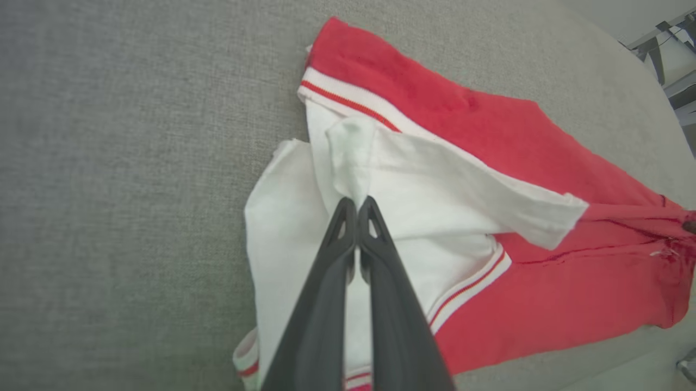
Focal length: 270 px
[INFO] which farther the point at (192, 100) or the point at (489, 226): the point at (489, 226)
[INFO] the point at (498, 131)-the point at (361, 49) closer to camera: the point at (361, 49)
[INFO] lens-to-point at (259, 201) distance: 4.8 inches
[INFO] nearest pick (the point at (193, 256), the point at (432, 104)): the point at (193, 256)
